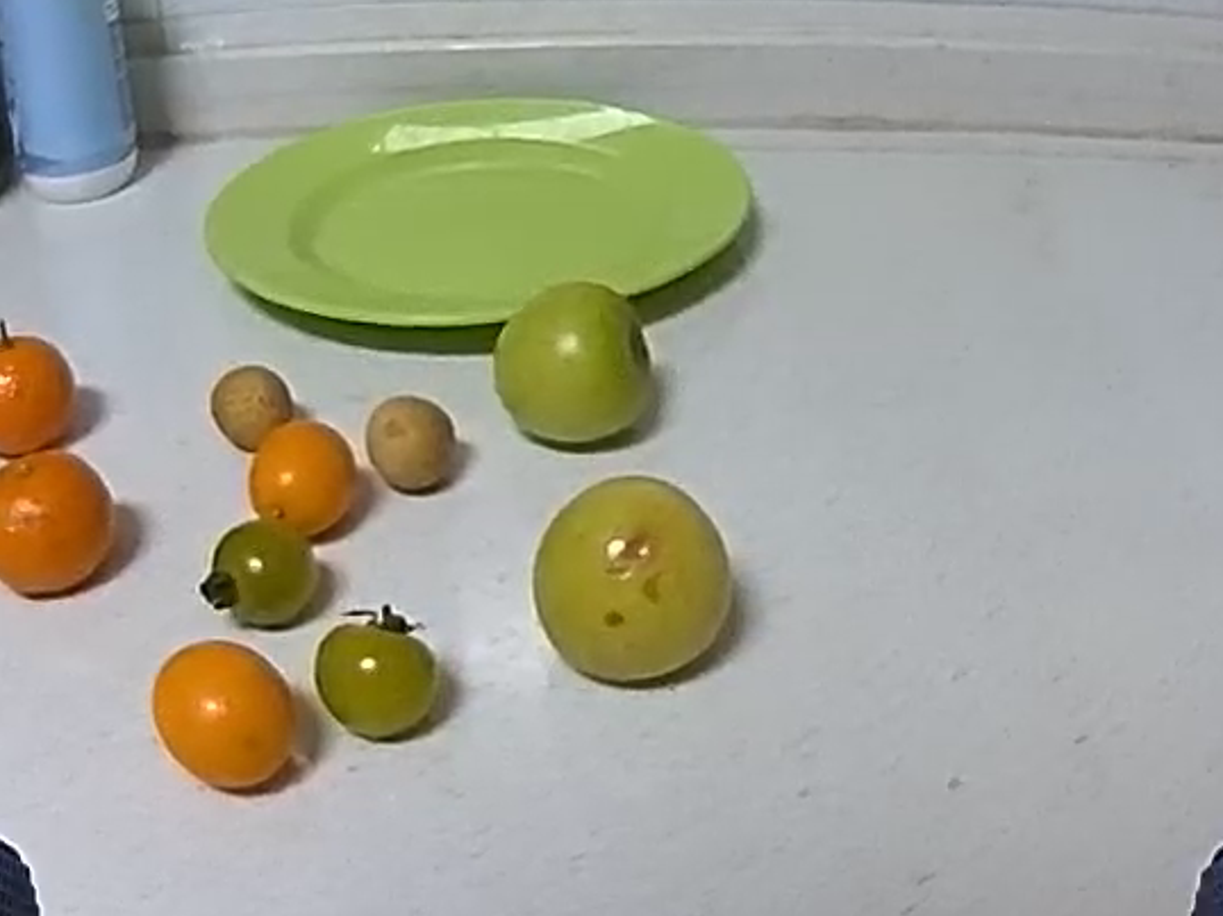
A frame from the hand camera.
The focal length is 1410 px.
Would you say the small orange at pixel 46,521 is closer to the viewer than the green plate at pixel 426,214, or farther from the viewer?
closer
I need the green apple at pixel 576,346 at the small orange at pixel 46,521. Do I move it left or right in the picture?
left
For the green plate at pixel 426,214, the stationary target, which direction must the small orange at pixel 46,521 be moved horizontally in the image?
right
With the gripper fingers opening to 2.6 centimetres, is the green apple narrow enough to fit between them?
nope
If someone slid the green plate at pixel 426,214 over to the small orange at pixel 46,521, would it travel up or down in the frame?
down
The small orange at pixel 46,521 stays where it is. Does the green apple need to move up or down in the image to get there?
down
